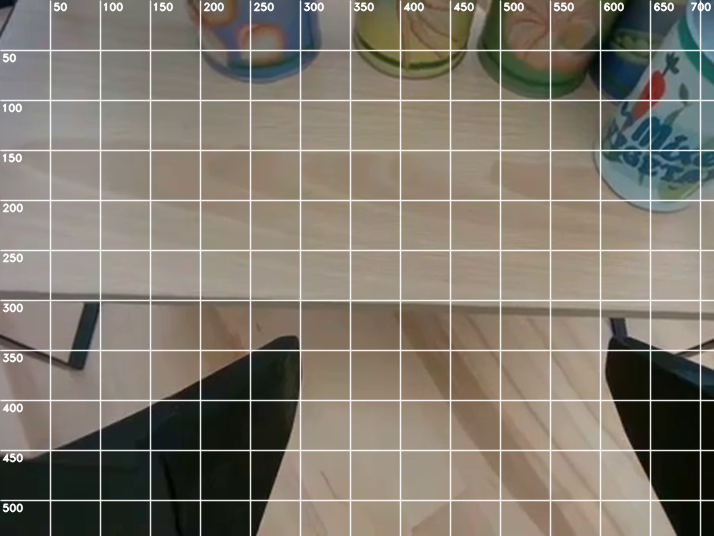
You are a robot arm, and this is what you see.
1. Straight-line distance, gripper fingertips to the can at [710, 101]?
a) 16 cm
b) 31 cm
a)
